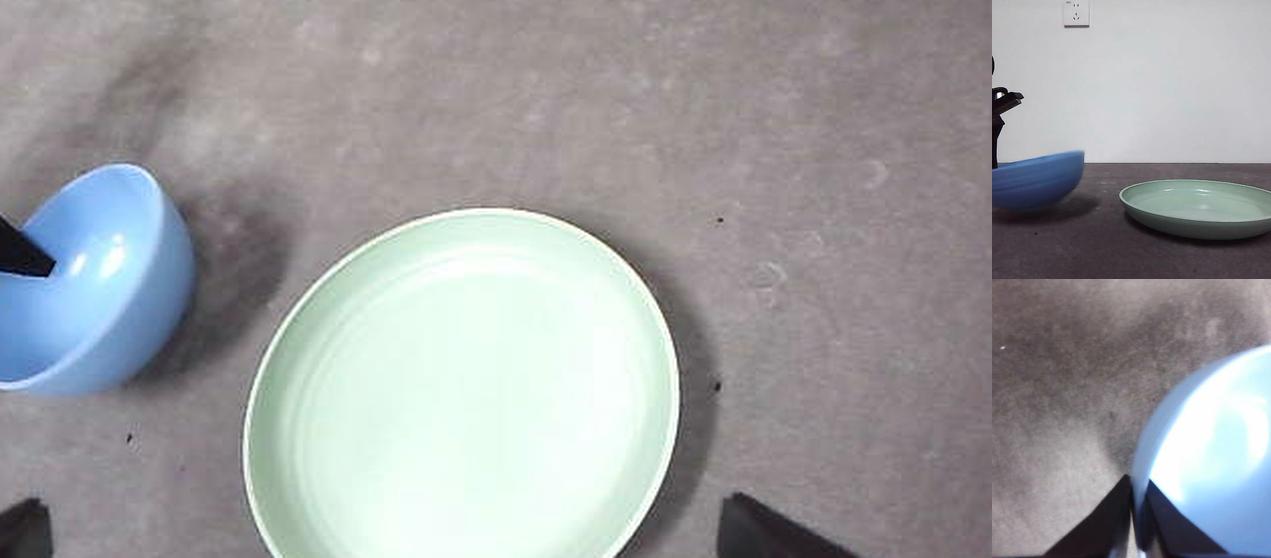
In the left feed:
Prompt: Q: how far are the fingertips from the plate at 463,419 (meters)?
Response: 0.289 m.

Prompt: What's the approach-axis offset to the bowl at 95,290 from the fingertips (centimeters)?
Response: 39.0 cm.

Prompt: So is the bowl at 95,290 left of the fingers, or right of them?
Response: Left.

